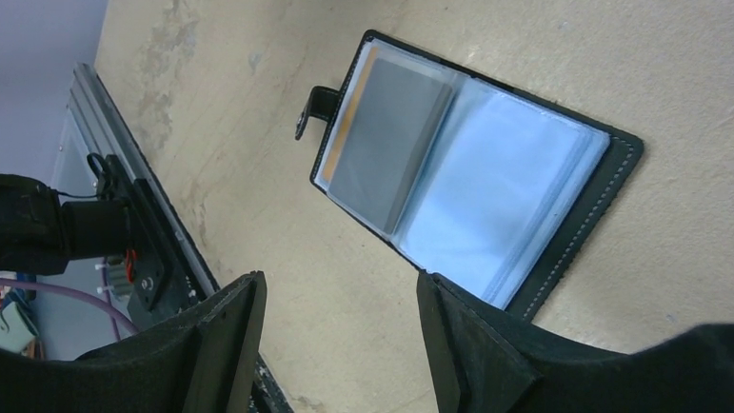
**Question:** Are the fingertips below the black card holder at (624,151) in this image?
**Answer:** yes

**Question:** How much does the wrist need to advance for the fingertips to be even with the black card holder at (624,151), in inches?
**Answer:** 1.4

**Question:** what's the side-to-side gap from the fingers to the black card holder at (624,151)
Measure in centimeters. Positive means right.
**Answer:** 10.9

